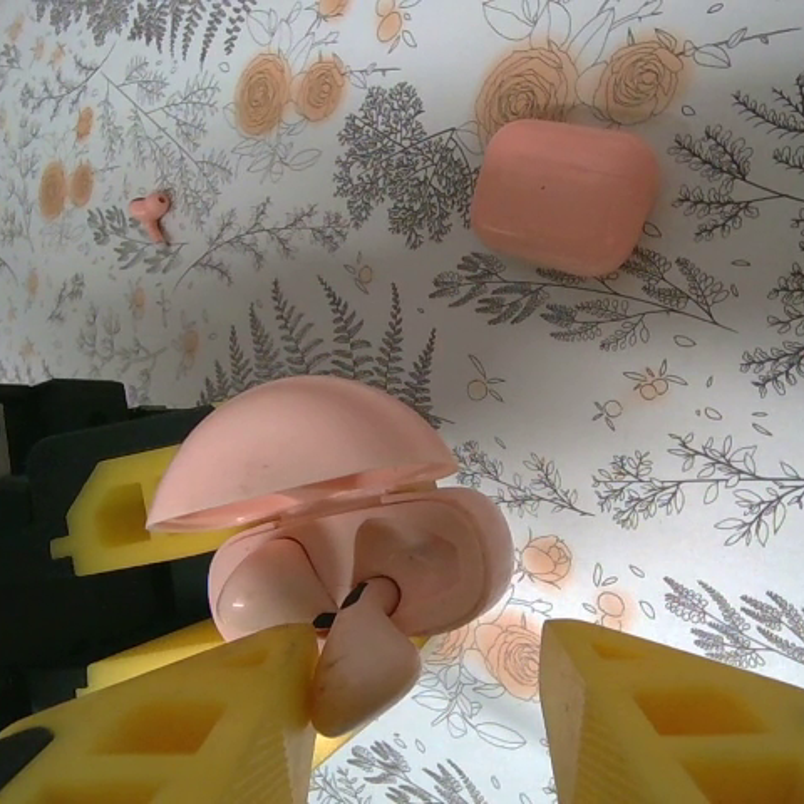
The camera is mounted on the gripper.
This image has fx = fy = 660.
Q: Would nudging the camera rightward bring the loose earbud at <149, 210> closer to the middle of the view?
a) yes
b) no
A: b) no
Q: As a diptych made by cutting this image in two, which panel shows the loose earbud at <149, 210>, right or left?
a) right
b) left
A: b) left
